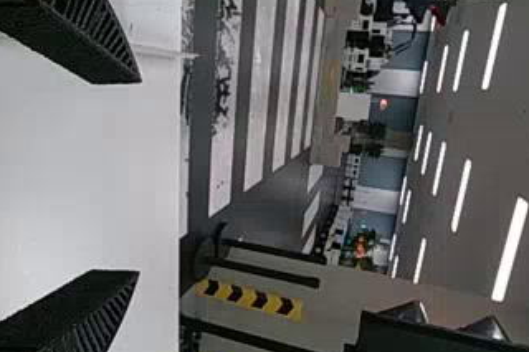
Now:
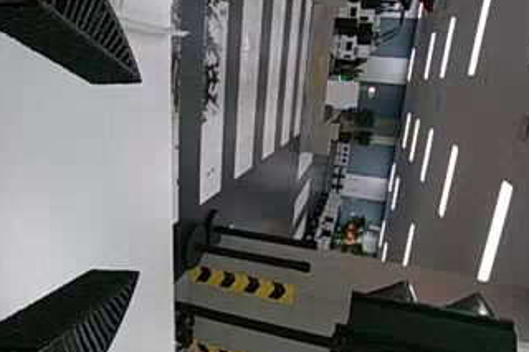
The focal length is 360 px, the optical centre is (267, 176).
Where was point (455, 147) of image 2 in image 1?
[468, 161]
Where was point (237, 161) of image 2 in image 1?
[247, 173]
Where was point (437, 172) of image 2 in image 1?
[449, 186]
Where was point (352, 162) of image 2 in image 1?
[363, 174]
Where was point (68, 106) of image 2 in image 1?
[73, 134]
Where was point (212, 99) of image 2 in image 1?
[223, 112]
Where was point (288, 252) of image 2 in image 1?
[297, 266]
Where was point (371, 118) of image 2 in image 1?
[382, 130]
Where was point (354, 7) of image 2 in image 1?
[366, 20]
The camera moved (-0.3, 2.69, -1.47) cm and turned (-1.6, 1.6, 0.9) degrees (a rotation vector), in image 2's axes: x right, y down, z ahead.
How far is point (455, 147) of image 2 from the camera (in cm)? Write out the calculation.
Match in image 1: (468, 161)
Lens distortion: small
Without the rotation = (468, 161) rotated by (1.6, -1.6, -0.9) degrees = (455, 148)
Shift in y = 148 - 147 = 1 px, too small to triangulate
Depth ≈ 599.8 cm
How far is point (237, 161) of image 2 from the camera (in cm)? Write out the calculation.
Match in image 1: (247, 173)
Lens distortion: small
Without the rotation = (247, 173) rotated by (1.6, -1.6, -0.9) degrees = (237, 163)
Shift in y = 163 - 161 = 2 px, too small to triangulate
Depth ≈ 340.4 cm
